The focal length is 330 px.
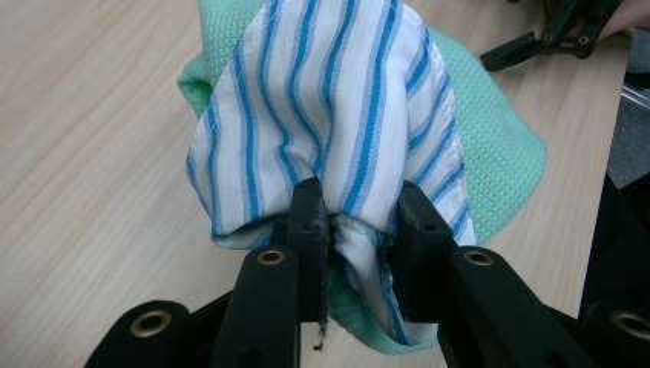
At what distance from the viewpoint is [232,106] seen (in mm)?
100

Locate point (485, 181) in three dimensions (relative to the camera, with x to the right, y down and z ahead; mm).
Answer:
(53, -1, 109)

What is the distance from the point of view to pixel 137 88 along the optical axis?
0.783 feet

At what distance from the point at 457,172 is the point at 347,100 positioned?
0.039 meters

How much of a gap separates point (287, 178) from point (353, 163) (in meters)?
0.024

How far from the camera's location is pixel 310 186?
3.69 inches

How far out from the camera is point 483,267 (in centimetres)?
6.7

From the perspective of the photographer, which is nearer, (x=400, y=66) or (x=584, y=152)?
(x=400, y=66)

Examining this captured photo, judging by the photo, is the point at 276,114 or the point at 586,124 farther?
the point at 586,124

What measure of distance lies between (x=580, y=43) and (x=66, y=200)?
364 millimetres

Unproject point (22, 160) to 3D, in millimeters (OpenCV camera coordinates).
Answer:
(-195, -15, 213)

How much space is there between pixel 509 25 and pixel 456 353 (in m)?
0.338

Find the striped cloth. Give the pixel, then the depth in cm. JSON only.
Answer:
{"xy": [338, 98], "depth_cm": 8.6}

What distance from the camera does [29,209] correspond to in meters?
0.204

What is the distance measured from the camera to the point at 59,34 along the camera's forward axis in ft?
0.802

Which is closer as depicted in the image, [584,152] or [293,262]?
[293,262]

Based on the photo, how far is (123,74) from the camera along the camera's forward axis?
241mm

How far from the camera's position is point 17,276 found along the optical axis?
192 mm
